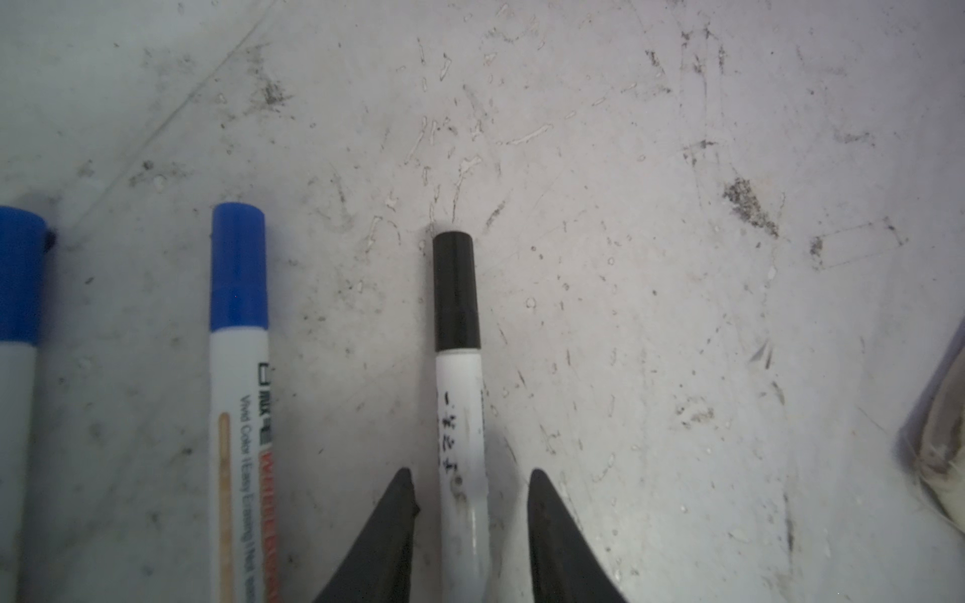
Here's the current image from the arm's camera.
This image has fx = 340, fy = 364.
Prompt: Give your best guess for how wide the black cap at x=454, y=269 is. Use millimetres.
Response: Somewhere near 13 mm.

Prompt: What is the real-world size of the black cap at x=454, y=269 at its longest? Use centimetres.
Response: close to 3.5 cm

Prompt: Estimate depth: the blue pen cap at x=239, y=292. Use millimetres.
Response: Somewhere near 93 mm.

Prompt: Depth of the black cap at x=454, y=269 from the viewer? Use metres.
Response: Looks like 0.104 m.

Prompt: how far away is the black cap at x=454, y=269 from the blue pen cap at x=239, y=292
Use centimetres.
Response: It comes to 5.9 cm.

